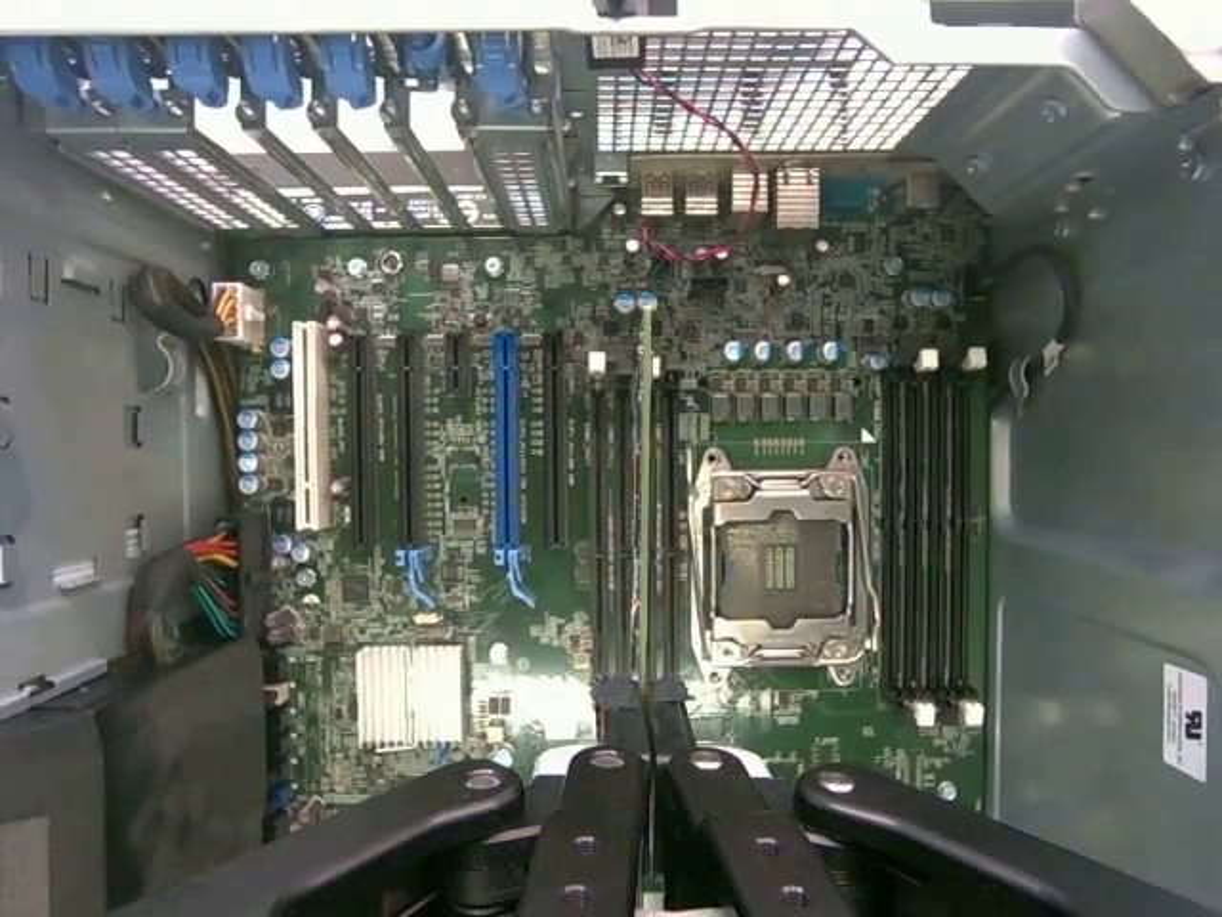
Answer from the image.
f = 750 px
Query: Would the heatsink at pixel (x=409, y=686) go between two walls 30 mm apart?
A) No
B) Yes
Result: A
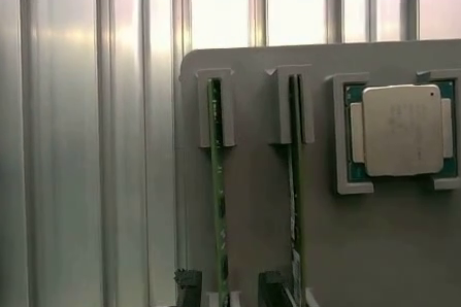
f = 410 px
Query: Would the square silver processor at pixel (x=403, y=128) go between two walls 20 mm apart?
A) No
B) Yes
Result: A
